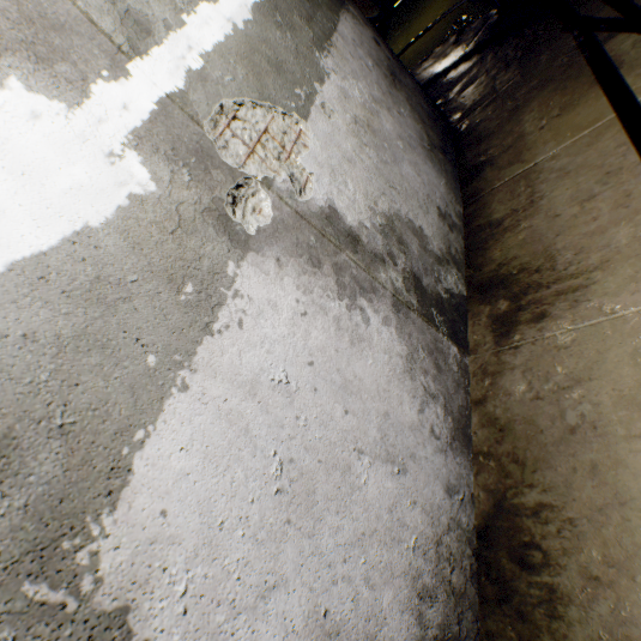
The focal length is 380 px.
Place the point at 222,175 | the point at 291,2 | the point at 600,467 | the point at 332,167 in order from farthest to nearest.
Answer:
1. the point at 291,2
2. the point at 332,167
3. the point at 600,467
4. the point at 222,175

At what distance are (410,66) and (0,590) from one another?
36.1ft

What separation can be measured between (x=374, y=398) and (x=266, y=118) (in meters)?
1.18

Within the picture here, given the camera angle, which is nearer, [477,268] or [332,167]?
[332,167]

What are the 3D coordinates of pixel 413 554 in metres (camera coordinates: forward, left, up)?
(1.28, -0.29, -0.75)

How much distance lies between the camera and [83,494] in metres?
0.72

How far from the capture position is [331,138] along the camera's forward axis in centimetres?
183

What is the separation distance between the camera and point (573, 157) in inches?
85.6

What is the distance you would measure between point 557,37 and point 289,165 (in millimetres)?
2822

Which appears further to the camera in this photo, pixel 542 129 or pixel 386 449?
pixel 542 129

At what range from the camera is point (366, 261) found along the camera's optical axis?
65.8 inches

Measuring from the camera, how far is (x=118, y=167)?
980 millimetres

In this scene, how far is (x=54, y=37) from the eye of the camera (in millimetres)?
943

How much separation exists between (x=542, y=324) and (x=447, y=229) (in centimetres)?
86

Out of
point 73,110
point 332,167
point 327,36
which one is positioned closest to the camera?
point 73,110

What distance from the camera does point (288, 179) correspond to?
1.49 meters

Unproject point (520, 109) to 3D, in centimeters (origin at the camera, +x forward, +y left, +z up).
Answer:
(280, -143, 153)

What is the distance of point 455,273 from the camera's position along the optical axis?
7.36 feet

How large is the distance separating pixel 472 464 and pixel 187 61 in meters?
1.92

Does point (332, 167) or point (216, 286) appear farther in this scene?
point (332, 167)

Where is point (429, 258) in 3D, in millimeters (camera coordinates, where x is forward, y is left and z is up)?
(2090, -580, 339)

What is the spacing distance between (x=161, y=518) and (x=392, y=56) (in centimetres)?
366

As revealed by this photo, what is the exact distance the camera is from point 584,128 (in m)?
2.23
